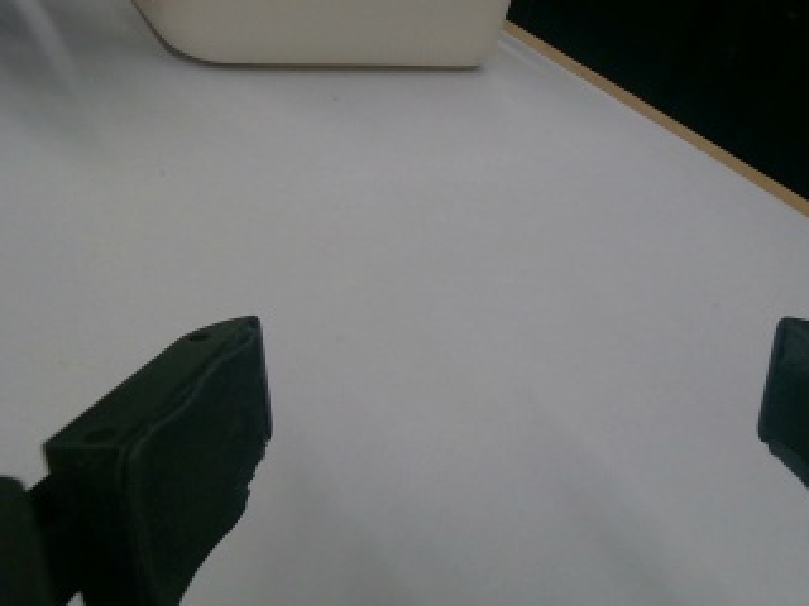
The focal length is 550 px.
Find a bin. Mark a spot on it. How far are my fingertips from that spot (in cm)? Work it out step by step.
Where the fingertips would meet: pixel (510, 334), depth ≈ 11.2 cm
Bin: pixel (324, 34), depth ≈ 33.7 cm
Ahead = object depth - fingertip depth = 33.7 - 11.2 = 22.5 cm
Right of the fingertips ≈ -9.6 cm
Down from the fingertips ≈ -17.2 cm
Total distance = sqrt(ahead^2 + right^2 + down^2) = sqrt(22.5^2 + (-9.6)^2 + (-17.2)^2) = 29.9 cm
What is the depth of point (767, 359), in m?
0.25
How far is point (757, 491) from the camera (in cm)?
19.3
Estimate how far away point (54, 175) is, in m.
0.21
